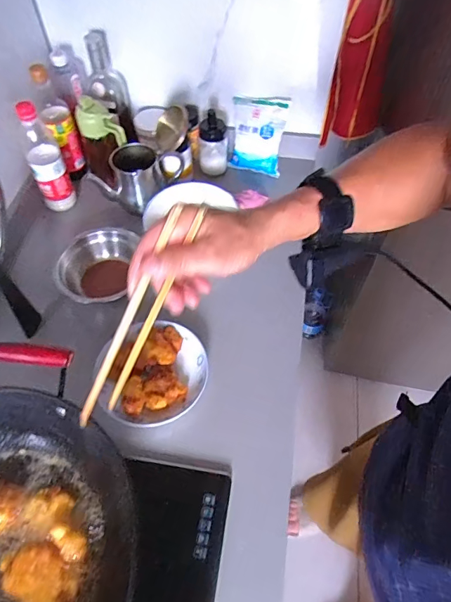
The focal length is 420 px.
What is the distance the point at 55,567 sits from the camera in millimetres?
448

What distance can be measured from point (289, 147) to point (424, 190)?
0.636 meters

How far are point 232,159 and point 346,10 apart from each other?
38.5 cm

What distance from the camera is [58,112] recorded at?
0.885 meters

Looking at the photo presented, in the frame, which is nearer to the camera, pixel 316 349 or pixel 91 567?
pixel 91 567

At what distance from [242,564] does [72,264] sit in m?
0.969

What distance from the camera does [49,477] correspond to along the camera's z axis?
1.686 feet

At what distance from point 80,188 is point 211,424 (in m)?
0.785

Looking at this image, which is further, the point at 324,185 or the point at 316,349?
the point at 316,349

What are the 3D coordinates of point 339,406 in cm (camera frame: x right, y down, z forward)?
(37.6, 34.8, 137.6)

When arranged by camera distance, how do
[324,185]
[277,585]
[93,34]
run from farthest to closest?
[277,585]
[93,34]
[324,185]

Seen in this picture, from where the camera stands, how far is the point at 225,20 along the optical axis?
94.0 centimetres

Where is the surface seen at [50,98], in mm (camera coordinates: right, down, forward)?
(-365, -422, 870)

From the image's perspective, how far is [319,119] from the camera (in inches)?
38.25

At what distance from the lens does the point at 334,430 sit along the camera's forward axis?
1.370 metres

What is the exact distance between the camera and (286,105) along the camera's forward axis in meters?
0.926

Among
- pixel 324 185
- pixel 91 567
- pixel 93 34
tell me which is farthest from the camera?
pixel 93 34

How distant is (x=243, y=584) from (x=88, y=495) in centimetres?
87.0

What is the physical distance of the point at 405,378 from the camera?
1338 mm

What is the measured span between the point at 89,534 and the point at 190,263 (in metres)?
0.340

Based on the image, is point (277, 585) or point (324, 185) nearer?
point (324, 185)

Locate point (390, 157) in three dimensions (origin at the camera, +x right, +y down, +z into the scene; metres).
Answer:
(0.157, -0.137, 0.397)

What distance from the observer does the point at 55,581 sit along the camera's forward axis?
44.3 centimetres
